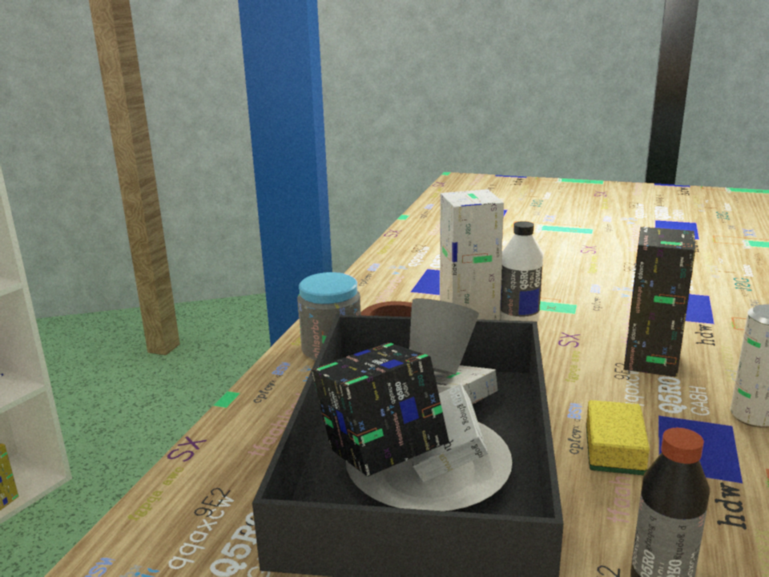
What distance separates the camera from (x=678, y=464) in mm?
585

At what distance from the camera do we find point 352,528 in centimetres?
63.4

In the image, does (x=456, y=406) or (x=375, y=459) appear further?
(x=456, y=406)

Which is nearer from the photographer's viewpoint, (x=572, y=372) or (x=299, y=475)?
(x=299, y=475)

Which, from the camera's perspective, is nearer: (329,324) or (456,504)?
(456,504)

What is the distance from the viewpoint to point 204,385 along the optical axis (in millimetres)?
2750

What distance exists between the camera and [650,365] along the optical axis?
3.168 ft

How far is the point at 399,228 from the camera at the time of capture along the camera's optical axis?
5.049 feet

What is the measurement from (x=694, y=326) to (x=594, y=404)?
0.339 metres

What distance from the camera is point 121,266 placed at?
10.906 ft

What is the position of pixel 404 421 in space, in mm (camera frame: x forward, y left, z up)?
(704, -18, -125)

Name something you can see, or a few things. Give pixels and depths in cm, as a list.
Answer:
- sponge (617,437): 78.1 cm
- cup (441,332): 85.4 cm

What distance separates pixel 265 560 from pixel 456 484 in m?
0.209

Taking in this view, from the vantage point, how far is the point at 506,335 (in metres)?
0.956

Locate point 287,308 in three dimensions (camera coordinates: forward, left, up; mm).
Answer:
(2189, 283, -57)

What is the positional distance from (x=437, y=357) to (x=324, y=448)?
0.163m

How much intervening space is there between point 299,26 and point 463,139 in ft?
5.586

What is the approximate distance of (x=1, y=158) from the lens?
3046 mm
